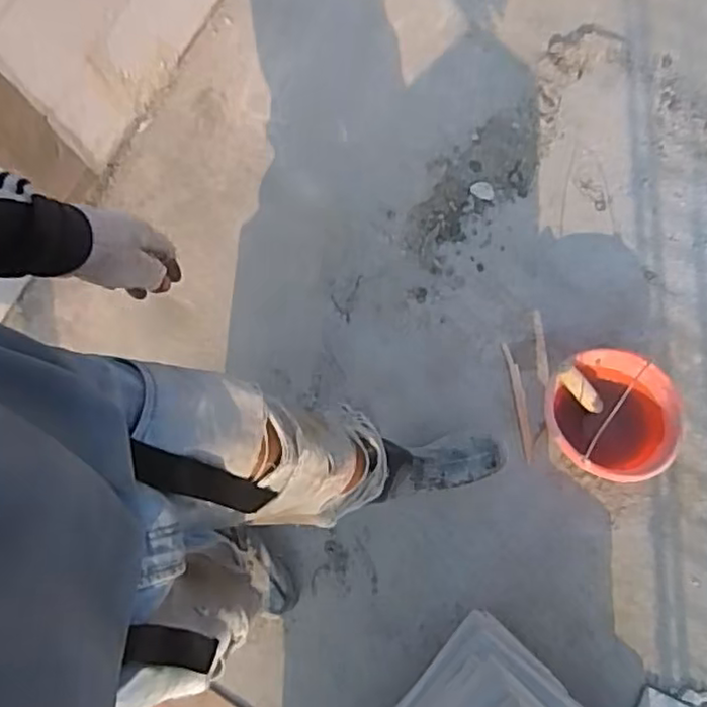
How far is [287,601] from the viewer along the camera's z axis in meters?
1.326

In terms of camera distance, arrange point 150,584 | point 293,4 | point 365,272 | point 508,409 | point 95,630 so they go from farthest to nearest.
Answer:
point 293,4 → point 365,272 → point 508,409 → point 150,584 → point 95,630

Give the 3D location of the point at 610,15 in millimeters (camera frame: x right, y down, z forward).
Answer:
(699, -895, 1800)

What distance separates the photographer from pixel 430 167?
1.627 meters

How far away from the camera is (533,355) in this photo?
1456 mm

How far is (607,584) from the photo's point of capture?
125.5 centimetres

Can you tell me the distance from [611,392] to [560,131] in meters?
0.714

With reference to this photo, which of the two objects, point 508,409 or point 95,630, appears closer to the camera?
point 95,630

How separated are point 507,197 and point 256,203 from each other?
1.966ft

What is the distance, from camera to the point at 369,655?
129.2 cm

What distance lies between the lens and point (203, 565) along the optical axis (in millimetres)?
817

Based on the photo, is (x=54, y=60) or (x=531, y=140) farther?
(x=531, y=140)

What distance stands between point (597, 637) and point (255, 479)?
88.7cm

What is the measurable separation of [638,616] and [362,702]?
0.586m

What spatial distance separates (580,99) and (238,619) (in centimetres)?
145.5

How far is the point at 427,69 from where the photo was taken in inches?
69.27

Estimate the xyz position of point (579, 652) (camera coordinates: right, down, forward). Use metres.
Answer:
(0.462, 0.612, 1.251)

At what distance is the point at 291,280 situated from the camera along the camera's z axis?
1.574 m

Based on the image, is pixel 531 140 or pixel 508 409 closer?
pixel 508 409

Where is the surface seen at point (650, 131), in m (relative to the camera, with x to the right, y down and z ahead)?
(0.733, -0.534, 1.601)

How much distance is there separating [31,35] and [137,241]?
0.973 m

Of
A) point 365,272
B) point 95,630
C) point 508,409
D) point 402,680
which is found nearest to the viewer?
point 95,630

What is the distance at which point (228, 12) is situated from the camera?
187.9 centimetres
